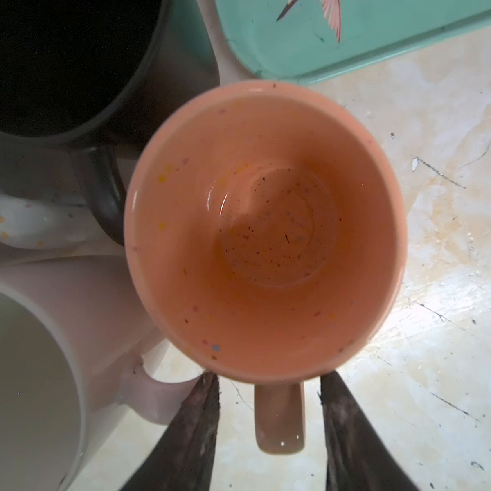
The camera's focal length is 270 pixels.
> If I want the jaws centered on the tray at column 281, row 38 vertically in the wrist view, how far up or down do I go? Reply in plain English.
Approximately 11.3 centimeters up.
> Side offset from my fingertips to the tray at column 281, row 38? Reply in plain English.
1.0 centimeters to the right, approximately.
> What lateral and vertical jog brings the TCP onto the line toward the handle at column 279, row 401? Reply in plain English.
0.5 centimeters to the right and 0.4 centimeters down, roughly.
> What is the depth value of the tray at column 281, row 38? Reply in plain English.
Estimated at 16.6 centimeters.
